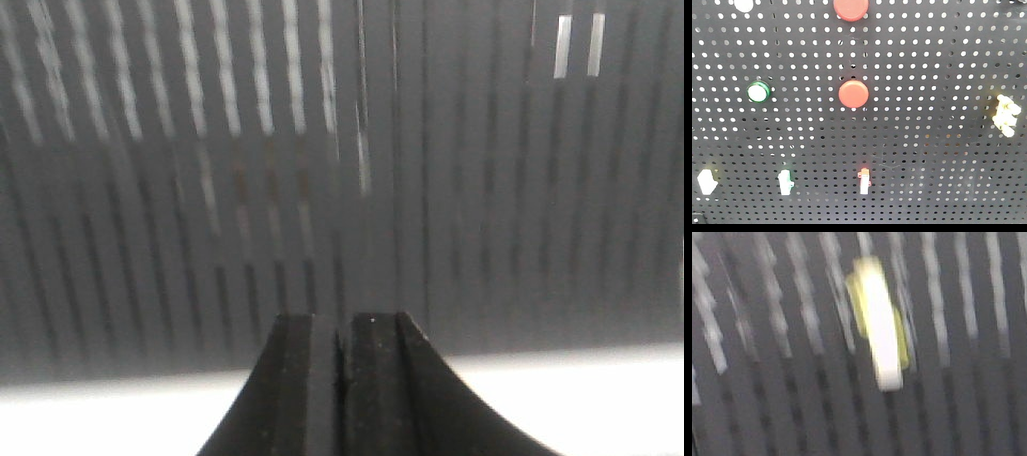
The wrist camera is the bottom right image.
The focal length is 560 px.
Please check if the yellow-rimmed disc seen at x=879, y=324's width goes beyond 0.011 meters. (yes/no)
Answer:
Yes.
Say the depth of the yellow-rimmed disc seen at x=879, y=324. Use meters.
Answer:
About 0.277 meters from the camera.
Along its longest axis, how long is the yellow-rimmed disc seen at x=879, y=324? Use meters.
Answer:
I'd put the yellow-rimmed disc seen at x=879, y=324 at 0.068 meters.
